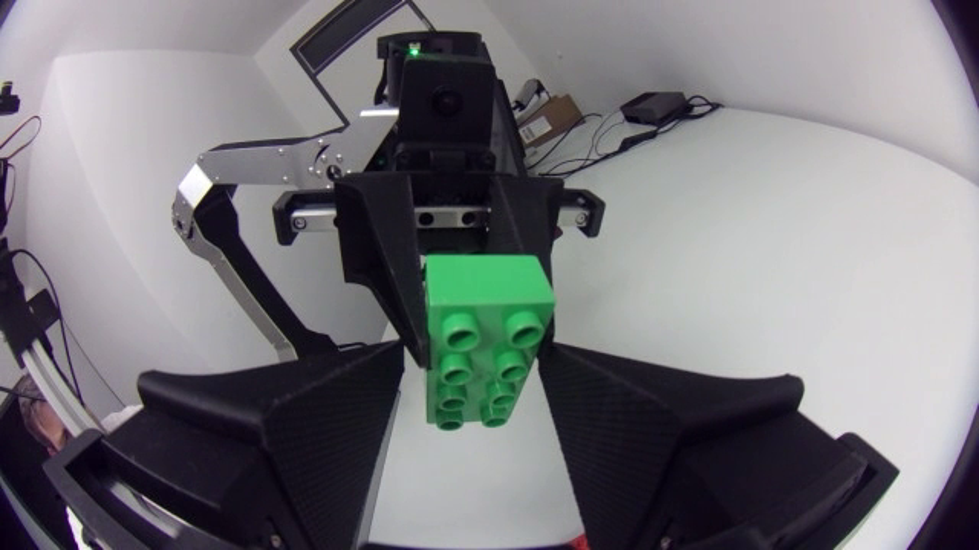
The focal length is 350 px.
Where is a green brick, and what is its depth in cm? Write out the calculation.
Pixel: (485, 350)
Edges: (430, 341), (540, 341)
Size in the image = 540 - 430 = 110 px
True size: about 2.8 cm
Depth = focal length * true size / size in the image = 350 * 2.8 / 110 = 8.9 cm
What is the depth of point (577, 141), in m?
1.16
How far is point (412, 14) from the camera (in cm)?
226.6
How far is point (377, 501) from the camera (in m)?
0.34
